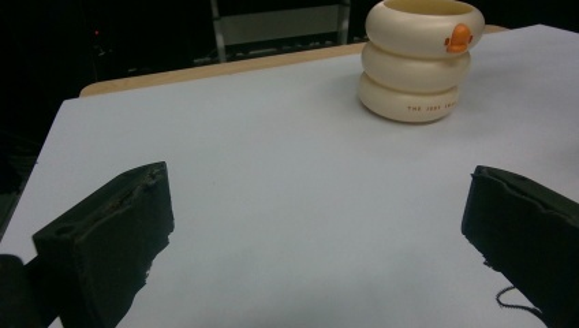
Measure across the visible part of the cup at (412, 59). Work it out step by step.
Physical size ~ 9.7 cm
Endpoints: (362, 53), (469, 66)
Size in pixels = sqrt((469 - 362)**2 + (66 - 53)**2) = 108 px
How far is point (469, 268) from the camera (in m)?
0.173
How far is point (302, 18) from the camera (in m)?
1.703
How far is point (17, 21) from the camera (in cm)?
102.4
